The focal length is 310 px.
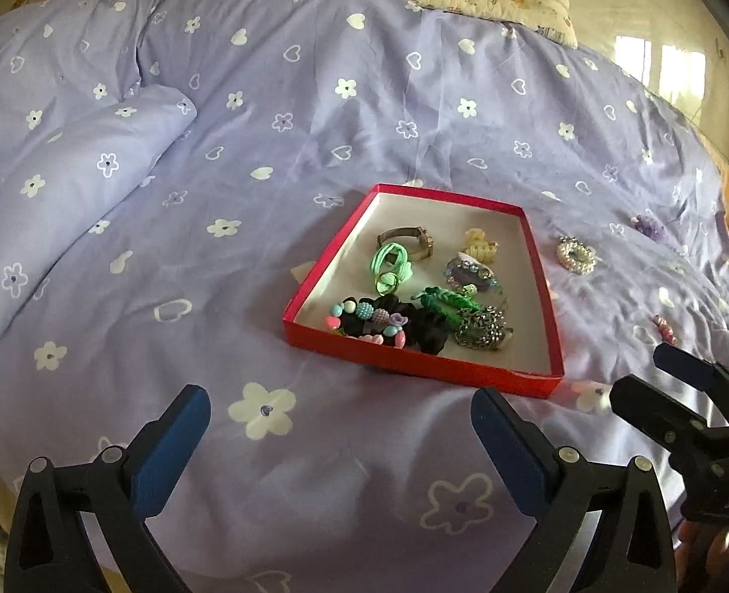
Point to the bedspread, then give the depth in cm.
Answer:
(102, 219), 36.3 cm

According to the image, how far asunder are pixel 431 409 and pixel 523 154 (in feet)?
1.881

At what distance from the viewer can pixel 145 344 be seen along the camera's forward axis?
214 mm

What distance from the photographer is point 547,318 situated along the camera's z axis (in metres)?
0.237

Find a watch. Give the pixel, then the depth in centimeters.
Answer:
(405,237), 36.3 centimeters

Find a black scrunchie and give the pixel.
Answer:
(430, 333)

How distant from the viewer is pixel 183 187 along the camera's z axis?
430mm

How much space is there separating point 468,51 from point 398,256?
0.527 m

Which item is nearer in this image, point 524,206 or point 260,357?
point 260,357

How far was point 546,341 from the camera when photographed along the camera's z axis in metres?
0.226

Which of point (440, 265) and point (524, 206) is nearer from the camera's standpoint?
point (440, 265)

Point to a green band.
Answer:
[390,265]

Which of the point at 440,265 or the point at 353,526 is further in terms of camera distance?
the point at 440,265

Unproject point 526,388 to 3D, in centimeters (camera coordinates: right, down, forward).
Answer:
(11.4, 6.3, 19.0)

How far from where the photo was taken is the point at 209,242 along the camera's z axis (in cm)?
33.0

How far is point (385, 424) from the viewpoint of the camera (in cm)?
17.7

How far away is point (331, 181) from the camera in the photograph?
1.491ft

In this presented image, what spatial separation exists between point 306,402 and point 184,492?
10.2 cm

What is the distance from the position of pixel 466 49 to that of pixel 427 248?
0.500m

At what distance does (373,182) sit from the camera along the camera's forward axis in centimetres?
46.6

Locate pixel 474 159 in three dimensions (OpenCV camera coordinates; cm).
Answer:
(20.3, -24.8, 50.6)
